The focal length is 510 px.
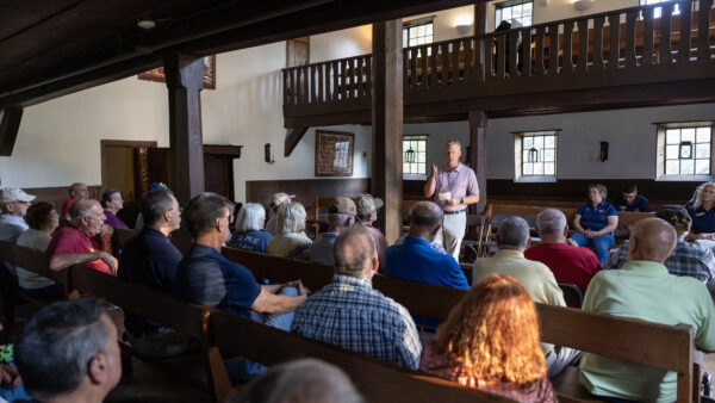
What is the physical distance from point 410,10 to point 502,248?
1507 millimetres

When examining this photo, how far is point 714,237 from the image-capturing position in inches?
216

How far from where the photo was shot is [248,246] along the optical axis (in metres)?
4.05

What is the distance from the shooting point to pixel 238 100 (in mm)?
11281

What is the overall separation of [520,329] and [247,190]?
10579 millimetres

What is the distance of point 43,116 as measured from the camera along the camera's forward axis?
8438mm

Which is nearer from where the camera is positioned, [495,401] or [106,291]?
[495,401]

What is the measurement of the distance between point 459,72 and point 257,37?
6471 mm

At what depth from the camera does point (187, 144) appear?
4.54 m

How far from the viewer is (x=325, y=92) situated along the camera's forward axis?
445 inches

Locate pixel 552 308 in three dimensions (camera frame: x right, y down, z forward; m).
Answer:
(0.83, 0.46, 2.17)

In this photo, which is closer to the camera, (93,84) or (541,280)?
(541,280)

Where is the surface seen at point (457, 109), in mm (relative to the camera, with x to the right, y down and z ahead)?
(1838, -1706, 9383)

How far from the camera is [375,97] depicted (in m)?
4.93

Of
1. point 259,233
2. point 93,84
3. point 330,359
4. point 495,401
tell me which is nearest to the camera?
point 495,401

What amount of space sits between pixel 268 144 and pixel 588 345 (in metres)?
10.5

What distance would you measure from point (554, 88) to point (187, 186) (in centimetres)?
621

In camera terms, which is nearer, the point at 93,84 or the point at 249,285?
the point at 249,285

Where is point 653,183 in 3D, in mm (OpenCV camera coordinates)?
(6202, -387, 10641)

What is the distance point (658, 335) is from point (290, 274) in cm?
215

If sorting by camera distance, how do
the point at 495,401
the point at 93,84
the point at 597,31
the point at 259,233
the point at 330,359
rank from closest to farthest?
the point at 495,401 < the point at 330,359 < the point at 259,233 < the point at 93,84 < the point at 597,31

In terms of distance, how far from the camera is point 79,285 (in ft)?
10.5

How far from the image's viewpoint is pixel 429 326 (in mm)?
2820
